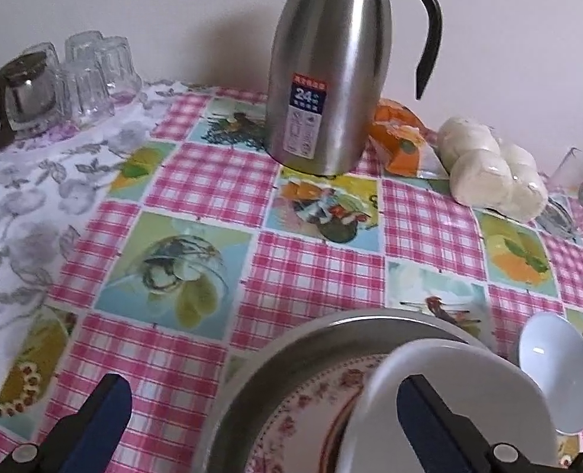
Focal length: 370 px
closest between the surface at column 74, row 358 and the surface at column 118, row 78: the surface at column 74, row 358
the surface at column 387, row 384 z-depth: 13.6 cm
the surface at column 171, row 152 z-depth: 41.2 cm
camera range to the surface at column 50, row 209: 33.2 cm
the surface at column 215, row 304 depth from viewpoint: 28.9 cm
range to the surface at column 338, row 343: 22.2 cm
